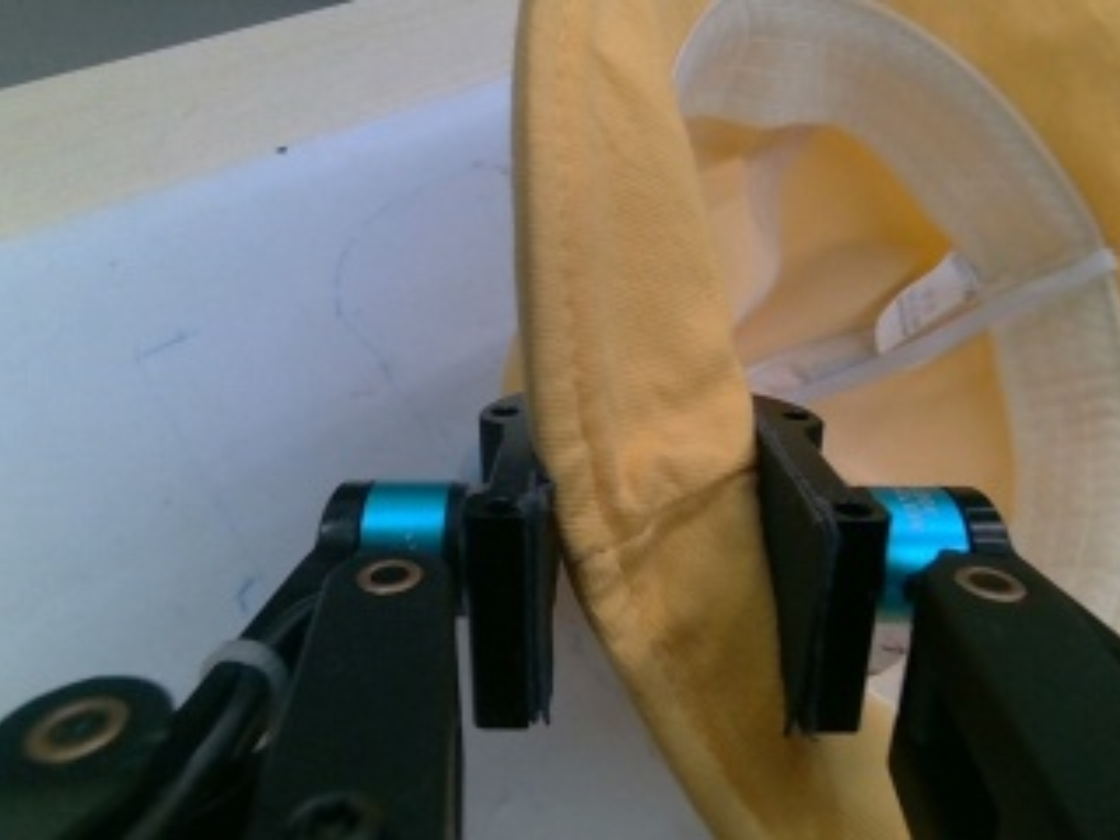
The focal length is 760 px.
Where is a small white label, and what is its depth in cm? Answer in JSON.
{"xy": [950, 288], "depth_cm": 19.8}
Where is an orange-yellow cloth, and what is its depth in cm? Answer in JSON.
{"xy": [1107, 71], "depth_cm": 17.3}
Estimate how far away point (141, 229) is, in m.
0.208
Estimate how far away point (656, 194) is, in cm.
10.0
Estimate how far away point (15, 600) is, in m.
0.163
